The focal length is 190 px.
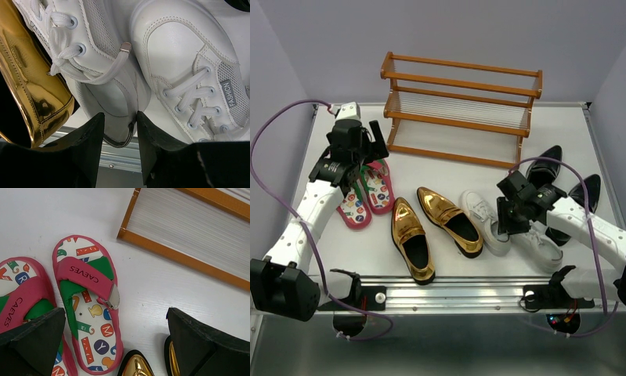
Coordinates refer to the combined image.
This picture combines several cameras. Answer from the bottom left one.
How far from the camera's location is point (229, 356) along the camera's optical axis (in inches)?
2.45

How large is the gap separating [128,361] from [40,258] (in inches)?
9.89

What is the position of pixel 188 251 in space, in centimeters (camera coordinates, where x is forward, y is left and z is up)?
(41.9, -14.0, 6.7)

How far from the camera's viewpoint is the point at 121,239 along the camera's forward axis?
398mm

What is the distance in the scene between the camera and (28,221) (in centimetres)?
36.9

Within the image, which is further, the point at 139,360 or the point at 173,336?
the point at 139,360

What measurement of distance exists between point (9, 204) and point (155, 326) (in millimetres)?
376

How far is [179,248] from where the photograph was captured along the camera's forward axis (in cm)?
41.6

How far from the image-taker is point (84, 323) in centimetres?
32.0

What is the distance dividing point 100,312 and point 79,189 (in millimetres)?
262

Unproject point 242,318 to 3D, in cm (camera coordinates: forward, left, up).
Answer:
(42.0, -26.6, -8.2)

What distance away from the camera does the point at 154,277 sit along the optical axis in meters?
0.398

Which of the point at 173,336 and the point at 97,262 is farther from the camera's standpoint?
the point at 97,262

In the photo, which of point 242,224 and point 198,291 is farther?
point 242,224

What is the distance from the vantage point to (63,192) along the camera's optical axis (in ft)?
1.290

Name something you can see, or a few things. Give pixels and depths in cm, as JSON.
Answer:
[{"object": "shelf", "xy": [184, 261], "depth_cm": 40.2}, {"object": "flip-flops", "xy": [88, 302], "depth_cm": 33.2}]

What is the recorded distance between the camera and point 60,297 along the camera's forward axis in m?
0.354

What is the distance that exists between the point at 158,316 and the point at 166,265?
0.362 feet
